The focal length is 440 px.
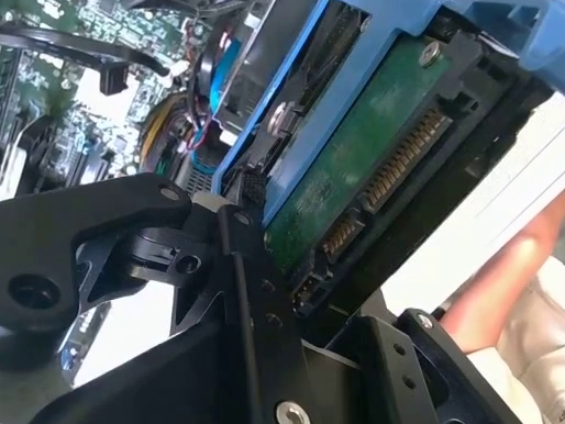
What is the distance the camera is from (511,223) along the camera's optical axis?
494mm

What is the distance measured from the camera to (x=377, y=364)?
0.088 meters

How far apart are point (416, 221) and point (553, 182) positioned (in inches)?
17.86

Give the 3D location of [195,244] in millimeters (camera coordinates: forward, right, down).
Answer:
(103, -21, 8)

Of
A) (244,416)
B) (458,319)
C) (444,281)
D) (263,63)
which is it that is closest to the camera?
(244,416)

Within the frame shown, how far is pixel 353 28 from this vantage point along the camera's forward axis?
0.142 meters

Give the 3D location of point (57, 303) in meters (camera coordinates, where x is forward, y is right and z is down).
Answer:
(0.063, -0.034, 0.014)

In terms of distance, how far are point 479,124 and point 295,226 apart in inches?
2.05

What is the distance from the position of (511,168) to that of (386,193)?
422mm

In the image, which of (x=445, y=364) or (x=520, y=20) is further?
(x=445, y=364)

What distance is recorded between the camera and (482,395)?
0.096 meters

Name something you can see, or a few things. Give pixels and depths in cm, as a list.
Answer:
- disk (352, 176): 10.4 cm

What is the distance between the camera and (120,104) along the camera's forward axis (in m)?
0.379

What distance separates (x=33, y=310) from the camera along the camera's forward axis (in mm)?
60

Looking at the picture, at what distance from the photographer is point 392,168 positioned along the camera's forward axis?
0.095 meters

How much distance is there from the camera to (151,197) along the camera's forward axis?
9.9 centimetres

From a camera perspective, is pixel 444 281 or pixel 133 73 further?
pixel 444 281

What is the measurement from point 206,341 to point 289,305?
19mm
